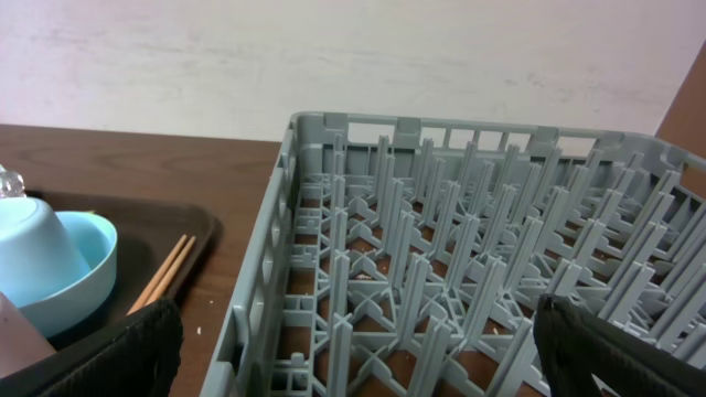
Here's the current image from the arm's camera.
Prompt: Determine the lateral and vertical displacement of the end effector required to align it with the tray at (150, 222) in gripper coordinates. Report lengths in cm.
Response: It's 22 centimeters left and 12 centimeters down in the gripper's frame.

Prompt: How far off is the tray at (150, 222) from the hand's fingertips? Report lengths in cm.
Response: The gap is 37 centimeters.

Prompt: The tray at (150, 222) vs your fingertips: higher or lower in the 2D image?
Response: The tray at (150, 222) is higher in the 2D image.

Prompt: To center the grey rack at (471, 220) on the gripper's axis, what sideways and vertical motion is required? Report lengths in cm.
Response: You'd move 10 centimeters right and 7 centimeters down.

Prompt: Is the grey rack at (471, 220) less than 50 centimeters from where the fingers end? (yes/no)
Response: Yes.

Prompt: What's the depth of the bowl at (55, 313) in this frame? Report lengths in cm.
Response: Roughly 25 centimeters.

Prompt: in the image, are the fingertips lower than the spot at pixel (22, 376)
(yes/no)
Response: No.

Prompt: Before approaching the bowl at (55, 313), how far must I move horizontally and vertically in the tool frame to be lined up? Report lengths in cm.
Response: In the tool frame, pointing the fingers straight at the bowl at (55, 313) calls for a shift of 21 centimeters left and 11 centimeters down.

